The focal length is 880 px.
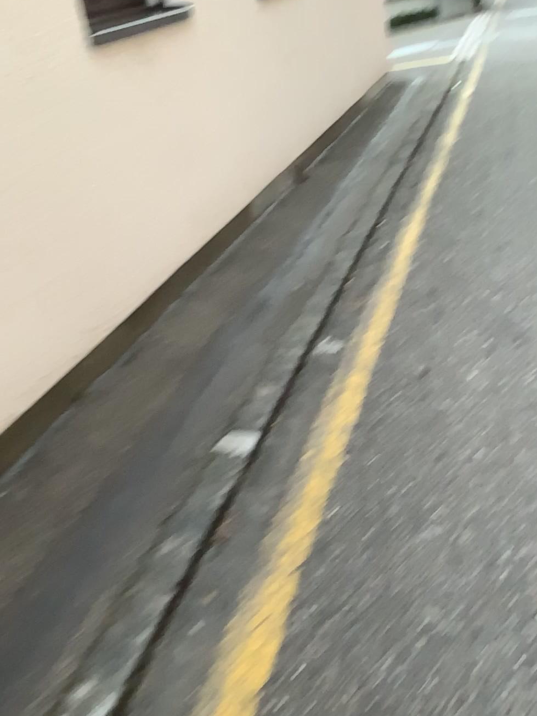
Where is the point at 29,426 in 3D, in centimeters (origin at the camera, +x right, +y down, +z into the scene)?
(-78, 22, 286)

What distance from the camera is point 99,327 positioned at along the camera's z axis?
3341 millimetres

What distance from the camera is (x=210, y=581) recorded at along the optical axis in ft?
7.08

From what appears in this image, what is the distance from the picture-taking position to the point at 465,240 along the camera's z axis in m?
4.40

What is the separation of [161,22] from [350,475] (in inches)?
95.3

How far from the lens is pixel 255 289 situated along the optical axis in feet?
13.3

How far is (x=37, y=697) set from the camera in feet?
5.87

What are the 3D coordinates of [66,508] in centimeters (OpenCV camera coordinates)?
(-57, 42, 247)

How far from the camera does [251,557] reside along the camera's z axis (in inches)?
87.8

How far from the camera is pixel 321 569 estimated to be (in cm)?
213

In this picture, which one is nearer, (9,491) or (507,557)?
(507,557)

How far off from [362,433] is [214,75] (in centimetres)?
271

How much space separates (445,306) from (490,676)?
6.95 ft

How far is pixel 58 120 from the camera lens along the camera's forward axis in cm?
309

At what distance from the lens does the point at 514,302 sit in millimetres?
3553

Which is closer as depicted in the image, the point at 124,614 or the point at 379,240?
the point at 124,614

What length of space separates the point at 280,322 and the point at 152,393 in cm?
75

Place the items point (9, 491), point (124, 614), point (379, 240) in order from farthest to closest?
point (379, 240), point (9, 491), point (124, 614)

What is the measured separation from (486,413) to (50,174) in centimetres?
166

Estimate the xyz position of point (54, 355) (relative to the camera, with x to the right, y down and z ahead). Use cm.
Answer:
(-74, -1, 302)

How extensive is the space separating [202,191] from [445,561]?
287 cm

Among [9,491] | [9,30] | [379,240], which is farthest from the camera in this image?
[379,240]
